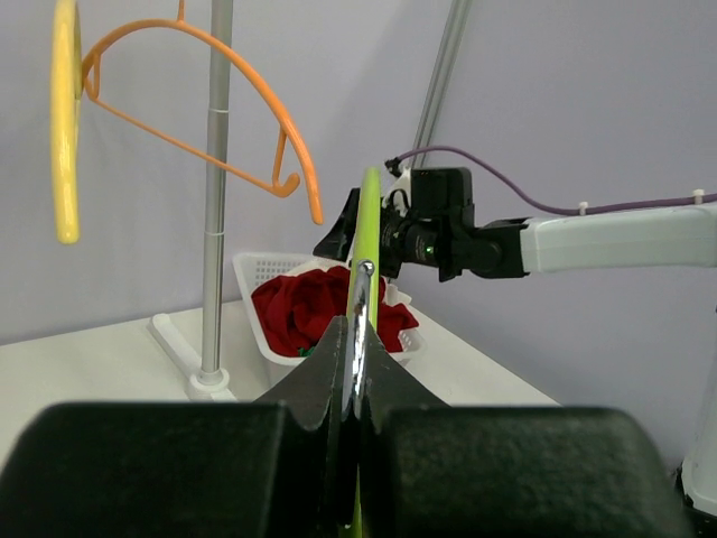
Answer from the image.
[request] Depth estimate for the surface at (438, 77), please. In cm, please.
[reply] It's 96.6 cm away.
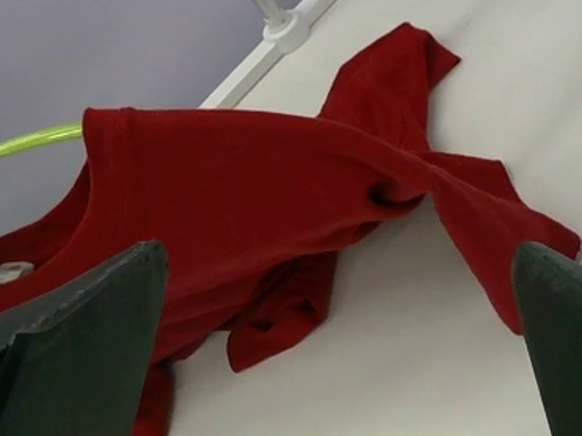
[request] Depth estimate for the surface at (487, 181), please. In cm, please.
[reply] It's 46.7 cm away.
